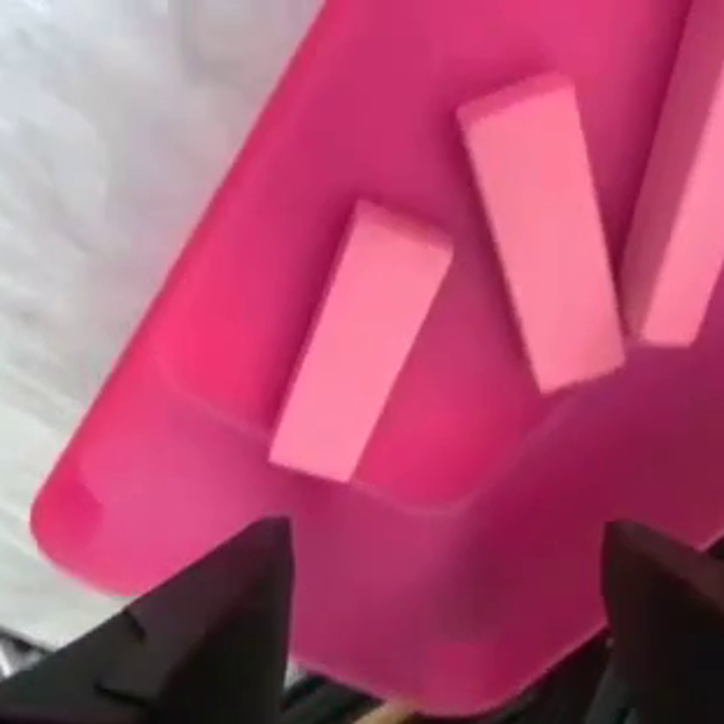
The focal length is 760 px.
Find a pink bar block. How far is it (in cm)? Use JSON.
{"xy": [522, 124], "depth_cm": 16.2}
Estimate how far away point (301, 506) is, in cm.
22.2
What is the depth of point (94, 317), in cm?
20.4
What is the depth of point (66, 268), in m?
0.195
